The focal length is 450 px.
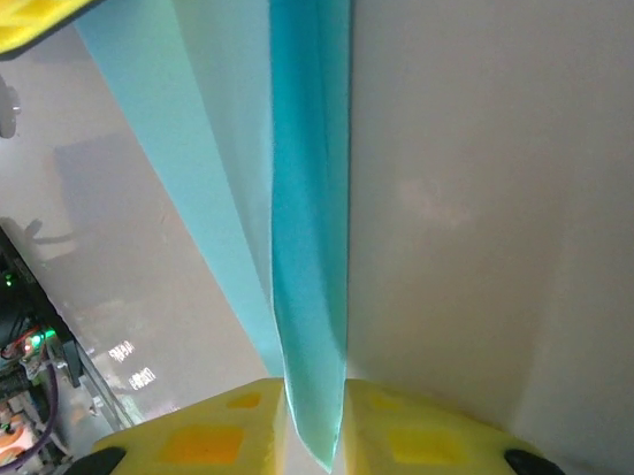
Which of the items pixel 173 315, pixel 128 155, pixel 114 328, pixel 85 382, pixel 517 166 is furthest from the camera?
pixel 85 382

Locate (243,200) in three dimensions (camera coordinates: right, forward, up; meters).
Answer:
(-0.017, 0.102, 0.008)

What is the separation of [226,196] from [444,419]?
0.07 m

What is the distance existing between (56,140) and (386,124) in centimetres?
18.1

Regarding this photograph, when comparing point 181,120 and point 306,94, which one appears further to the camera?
point 181,120

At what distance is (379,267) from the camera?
0.08 m

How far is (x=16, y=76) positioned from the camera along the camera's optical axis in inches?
8.19

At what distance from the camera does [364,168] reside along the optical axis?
0.07 metres

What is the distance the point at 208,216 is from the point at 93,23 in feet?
0.22

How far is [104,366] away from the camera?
305mm

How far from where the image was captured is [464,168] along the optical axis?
61 mm

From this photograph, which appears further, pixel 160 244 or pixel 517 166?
pixel 160 244

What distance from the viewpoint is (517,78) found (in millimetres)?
52

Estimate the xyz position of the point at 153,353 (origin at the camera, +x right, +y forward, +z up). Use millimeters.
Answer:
(-74, 202, -52)

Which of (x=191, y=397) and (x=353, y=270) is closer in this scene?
(x=353, y=270)

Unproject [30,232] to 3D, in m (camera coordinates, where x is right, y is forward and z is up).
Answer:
(-0.218, 0.337, 0.004)

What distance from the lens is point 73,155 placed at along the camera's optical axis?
0.611ft

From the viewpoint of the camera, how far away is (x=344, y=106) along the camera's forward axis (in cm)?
7.1

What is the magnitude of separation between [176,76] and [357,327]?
0.07 meters

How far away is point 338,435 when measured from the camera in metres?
0.11

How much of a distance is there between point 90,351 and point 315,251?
11.78 inches

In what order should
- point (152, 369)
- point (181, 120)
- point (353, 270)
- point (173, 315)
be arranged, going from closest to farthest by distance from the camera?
point (353, 270), point (181, 120), point (173, 315), point (152, 369)

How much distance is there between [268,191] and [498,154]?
49 millimetres
